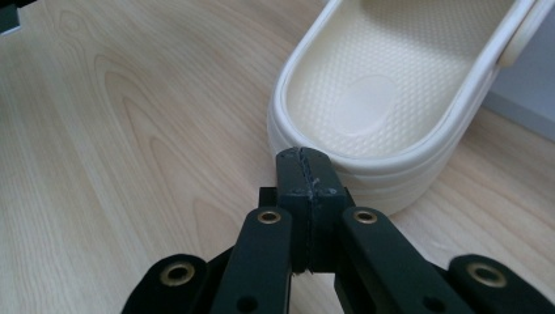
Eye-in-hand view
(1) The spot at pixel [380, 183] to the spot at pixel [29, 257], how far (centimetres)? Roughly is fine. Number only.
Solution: 19
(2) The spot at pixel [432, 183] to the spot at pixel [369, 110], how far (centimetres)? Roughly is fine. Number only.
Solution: 5
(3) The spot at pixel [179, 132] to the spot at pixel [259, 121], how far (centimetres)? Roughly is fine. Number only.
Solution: 5
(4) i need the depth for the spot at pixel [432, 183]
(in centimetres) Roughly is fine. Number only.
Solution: 15
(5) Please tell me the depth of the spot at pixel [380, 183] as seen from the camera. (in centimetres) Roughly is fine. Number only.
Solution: 11
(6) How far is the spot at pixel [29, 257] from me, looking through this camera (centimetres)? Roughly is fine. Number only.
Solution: 16
